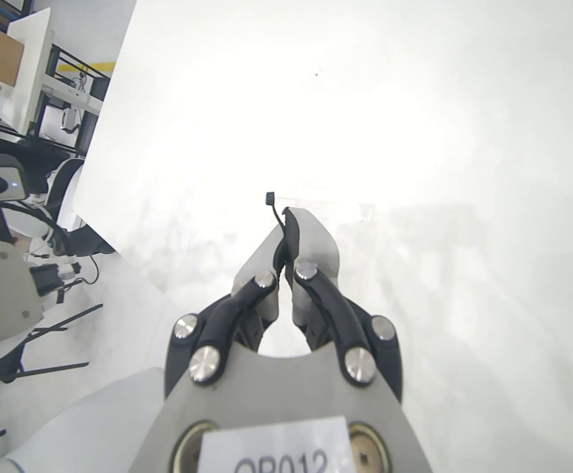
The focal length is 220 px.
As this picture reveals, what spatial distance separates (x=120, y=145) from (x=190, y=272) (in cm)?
35.7

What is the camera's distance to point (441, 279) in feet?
0.549

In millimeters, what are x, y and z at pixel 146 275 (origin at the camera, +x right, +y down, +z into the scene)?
(-251, 86, 347)

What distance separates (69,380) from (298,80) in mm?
3210

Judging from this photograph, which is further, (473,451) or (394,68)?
(394,68)

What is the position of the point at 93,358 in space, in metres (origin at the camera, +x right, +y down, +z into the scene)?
(-1.720, 1.160, 1.724)

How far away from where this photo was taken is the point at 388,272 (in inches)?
7.31

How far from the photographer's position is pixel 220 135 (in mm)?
304

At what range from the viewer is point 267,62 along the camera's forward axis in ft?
0.895

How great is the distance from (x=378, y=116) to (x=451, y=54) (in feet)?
0.243

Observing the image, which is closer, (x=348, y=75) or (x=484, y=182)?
(x=484, y=182)

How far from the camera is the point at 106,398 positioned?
350 mm

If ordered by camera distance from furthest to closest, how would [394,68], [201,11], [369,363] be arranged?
[201,11]
[394,68]
[369,363]

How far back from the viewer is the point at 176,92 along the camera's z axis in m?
0.360

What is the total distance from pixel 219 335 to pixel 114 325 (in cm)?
222.6

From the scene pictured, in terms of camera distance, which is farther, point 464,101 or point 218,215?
point 218,215

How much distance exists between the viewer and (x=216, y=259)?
0.282 meters

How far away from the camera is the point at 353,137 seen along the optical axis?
21.5 cm

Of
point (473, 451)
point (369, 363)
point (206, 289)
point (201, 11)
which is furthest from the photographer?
point (201, 11)

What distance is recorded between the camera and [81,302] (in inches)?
73.90

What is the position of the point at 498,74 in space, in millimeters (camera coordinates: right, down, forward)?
(171, -124, 166)

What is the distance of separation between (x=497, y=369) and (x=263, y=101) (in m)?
0.353

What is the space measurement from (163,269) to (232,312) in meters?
0.323
